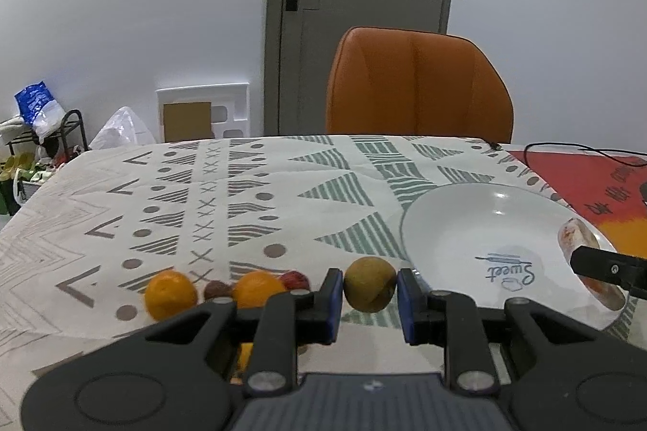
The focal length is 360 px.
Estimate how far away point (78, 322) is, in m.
0.19
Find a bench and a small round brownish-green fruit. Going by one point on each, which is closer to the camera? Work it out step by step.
Bench: at (261, 202), depth ≈ 35.7 cm
Small round brownish-green fruit: at (370, 290), depth ≈ 13.8 cm
Compare the depths: 13.8 < 35.7
Closer to the camera: small round brownish-green fruit
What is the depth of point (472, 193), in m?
0.36
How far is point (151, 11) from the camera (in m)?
1.26
